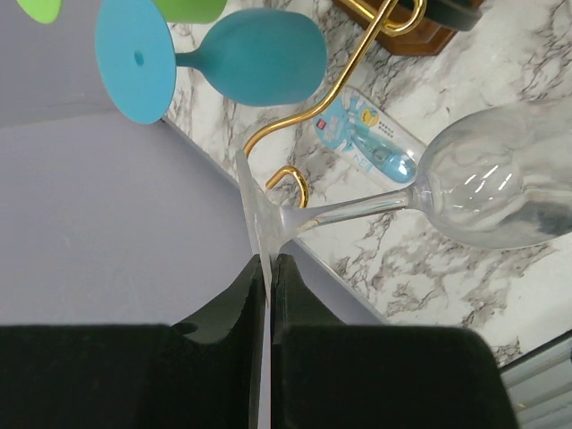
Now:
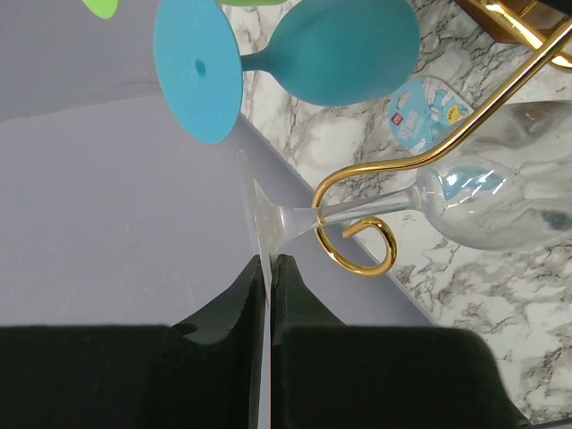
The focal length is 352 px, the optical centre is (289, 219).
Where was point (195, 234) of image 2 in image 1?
[138, 243]
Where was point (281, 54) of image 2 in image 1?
[210, 55]
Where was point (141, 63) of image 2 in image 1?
[77, 84]
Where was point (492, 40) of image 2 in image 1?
[389, 54]
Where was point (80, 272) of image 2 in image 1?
[16, 284]
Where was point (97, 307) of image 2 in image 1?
[36, 318]
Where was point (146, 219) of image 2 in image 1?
[87, 231]
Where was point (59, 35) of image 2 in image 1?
out of view
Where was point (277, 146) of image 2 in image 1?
[217, 158]
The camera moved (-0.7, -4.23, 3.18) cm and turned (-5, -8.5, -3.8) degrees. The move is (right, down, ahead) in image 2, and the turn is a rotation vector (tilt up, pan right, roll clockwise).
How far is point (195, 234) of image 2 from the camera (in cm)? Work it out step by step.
Match in image 1: (138, 243)
Lens distortion: small
With the camera's turn undone = (138, 243) rotated by (5, 8.5, 3.8) degrees = (196, 204)
Shift in y = 204 - 234 = -30 px
Pixels from centre = 204 - 219 = -15 px
Depth = (focal length × move down - pixels from centre × move ahead) / shift = (352 × (-4.23) - (-15) × 3.18) / (-30) = (-1488.96 - (-47.7)) / (-30) = -1441.26 / (-30) = 48.0 cm
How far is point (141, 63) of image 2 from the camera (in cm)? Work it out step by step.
Match in image 1: (77, 84)
Lens distortion: small
With the camera's turn undone = (77, 84) rotated by (5, 8.5, 3.8) degrees = (146, 47)
Shift in y = 47 - 63 = -16 px
Pixels from centre = 47 - 219 = -172 px
Depth = (focal length × move down - pixels from centre × move ahead) / shift = (352 × (-4.23) - (-172) × 3.18) / (-16) = (-1488.96 - (-546.96)) / (-16) = -942 / (-16) = 58.9 cm
